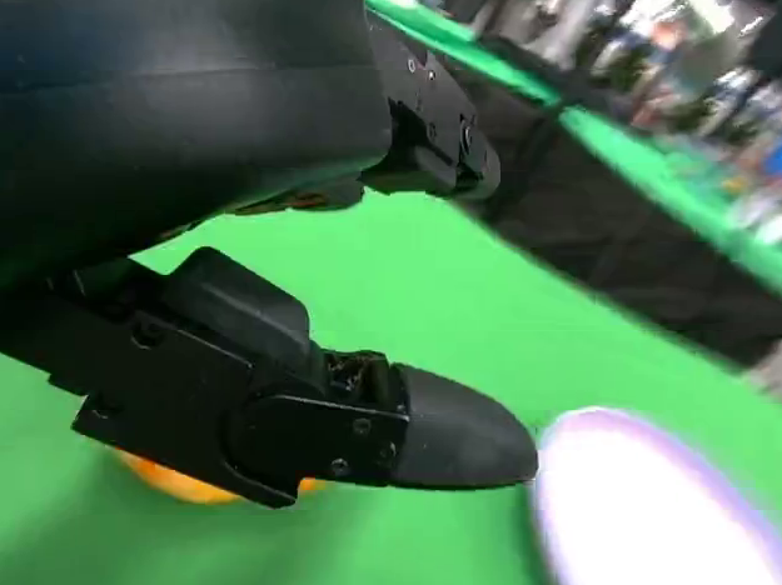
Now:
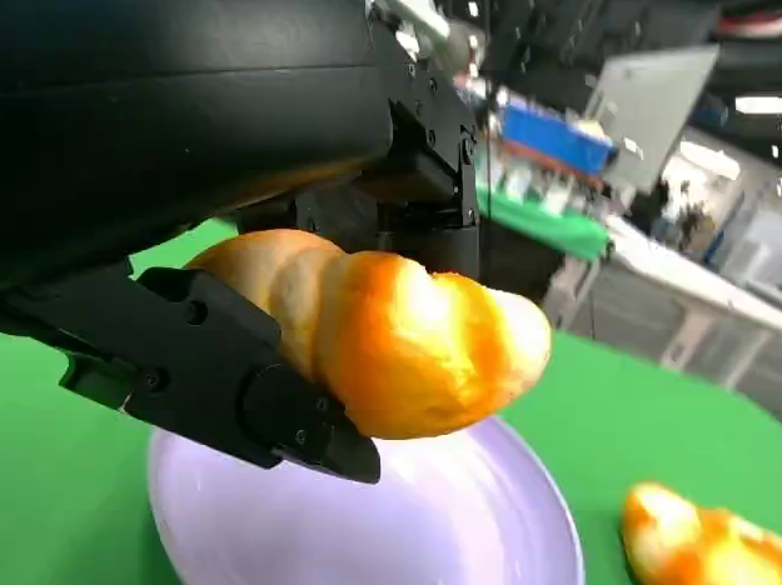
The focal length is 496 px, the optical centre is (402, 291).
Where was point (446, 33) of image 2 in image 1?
[724, 25]
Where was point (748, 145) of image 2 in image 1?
out of view
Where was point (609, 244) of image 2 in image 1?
out of view
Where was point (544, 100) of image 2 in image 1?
out of view
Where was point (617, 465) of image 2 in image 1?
out of view
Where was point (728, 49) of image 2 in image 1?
out of view
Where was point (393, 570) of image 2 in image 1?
out of view
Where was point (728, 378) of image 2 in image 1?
out of view
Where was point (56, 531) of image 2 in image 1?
[471, 548]
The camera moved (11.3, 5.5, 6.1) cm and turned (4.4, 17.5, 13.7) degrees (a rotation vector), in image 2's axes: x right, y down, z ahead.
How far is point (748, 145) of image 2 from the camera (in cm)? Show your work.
Same point in image 1: out of view, so can't triangulate
Depth ≈ 505.6 cm
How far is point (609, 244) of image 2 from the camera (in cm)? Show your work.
Same point in image 1: out of view, so can't triangulate
Depth ≈ 104.7 cm
